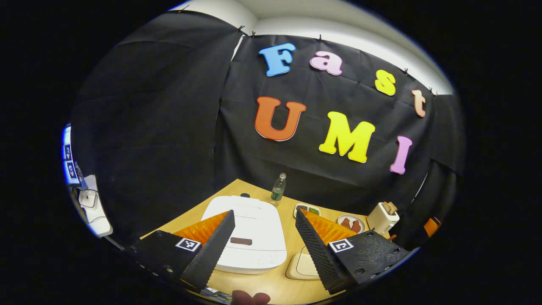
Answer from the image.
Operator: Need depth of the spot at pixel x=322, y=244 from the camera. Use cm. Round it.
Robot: 7cm
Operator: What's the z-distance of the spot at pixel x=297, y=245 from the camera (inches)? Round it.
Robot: 16in
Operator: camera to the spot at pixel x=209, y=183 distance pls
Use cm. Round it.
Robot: 96cm
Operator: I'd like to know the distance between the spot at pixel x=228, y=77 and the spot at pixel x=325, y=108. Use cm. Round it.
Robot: 71cm
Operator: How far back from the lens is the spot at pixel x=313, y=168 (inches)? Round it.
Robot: 32in
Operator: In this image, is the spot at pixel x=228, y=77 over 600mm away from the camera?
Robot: yes
